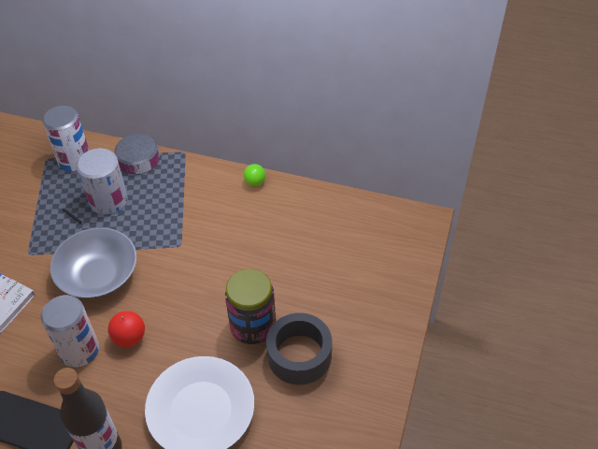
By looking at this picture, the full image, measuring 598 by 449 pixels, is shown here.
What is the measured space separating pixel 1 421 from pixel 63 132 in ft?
1.765

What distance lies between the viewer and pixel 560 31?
3.179 metres

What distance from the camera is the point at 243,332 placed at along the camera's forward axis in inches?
50.93

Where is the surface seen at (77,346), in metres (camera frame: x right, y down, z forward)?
(-0.350, 0.192, 1.254)

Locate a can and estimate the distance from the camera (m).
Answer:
[137, 153], 1.552 m

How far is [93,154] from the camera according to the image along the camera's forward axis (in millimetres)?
1449

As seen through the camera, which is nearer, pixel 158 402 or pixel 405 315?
pixel 158 402

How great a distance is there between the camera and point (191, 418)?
48.88 inches

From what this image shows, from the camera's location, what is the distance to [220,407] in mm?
1253

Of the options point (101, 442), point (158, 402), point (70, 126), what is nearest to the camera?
point (101, 442)

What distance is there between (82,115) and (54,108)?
22.86 inches

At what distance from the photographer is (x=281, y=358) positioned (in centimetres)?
125.5

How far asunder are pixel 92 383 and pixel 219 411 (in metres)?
0.214

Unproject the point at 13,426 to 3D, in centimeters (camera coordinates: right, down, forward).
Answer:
(-44.3, 31.2, 123.4)

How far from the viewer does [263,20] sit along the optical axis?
65.25 inches

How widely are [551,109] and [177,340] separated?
2.025 m

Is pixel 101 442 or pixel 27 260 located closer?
pixel 101 442

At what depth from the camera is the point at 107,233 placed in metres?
1.433
